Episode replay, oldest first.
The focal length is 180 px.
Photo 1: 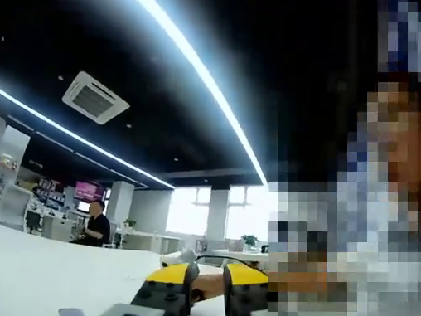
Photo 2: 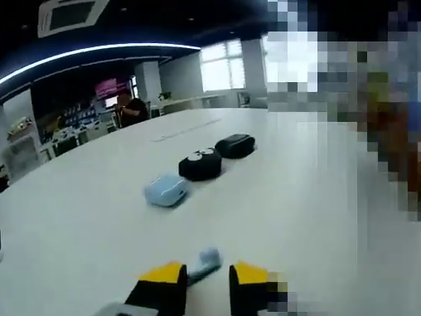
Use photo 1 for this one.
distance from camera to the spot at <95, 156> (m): 4.19
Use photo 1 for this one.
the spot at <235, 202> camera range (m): 4.93
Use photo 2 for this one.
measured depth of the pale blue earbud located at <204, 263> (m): 0.12
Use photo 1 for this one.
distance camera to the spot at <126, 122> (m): 2.80
